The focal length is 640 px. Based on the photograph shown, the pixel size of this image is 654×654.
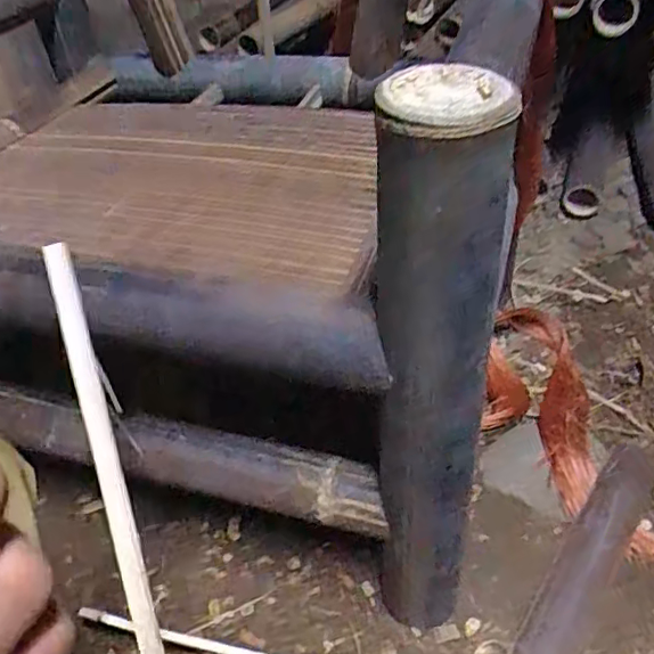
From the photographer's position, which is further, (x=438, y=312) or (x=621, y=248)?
(x=621, y=248)

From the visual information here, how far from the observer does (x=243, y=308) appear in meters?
0.43

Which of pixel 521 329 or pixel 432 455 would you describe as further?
pixel 521 329

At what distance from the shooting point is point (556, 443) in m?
0.71

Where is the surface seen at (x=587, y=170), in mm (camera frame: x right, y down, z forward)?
(474, -285, 1167)

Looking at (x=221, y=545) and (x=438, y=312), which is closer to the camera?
(x=438, y=312)

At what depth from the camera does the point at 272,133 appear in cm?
65.8

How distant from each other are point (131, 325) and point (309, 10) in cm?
110.8

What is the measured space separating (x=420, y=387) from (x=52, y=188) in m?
0.40

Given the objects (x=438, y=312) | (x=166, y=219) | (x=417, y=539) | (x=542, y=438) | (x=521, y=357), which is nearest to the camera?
(x=438, y=312)

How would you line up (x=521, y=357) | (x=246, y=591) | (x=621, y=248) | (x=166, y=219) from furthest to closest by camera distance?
(x=621, y=248) > (x=521, y=357) > (x=246, y=591) > (x=166, y=219)

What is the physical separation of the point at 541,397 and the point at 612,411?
0.270ft

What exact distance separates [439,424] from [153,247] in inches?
10.53

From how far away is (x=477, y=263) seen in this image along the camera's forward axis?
0.34 m

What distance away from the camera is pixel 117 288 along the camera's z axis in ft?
1.47

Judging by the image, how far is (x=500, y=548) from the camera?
2.139 feet

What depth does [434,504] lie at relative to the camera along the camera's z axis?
0.47 m

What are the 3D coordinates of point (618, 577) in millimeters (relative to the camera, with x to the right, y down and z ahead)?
(282, 242, 621)

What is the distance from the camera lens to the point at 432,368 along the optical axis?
387mm

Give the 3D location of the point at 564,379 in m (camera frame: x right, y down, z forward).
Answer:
(0.299, 0.067, 0.808)

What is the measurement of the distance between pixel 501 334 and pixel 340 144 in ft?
1.27

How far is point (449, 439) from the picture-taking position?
0.43m

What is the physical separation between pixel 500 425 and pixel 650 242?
481 mm
